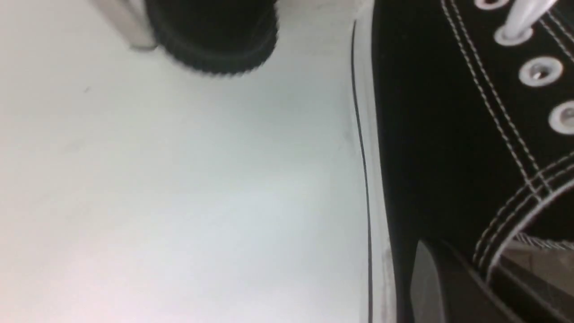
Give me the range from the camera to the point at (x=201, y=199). approx. 35.6 cm
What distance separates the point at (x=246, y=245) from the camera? approx. 35.9 cm
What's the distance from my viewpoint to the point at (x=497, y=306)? approx. 8.6 cm
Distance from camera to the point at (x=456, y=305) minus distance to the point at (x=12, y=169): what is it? approx. -25.4 cm
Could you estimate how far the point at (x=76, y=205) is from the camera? approx. 34.4 cm
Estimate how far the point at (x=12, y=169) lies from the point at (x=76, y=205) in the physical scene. approx. 6.0 cm
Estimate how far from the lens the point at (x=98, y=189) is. approx. 34.7 cm
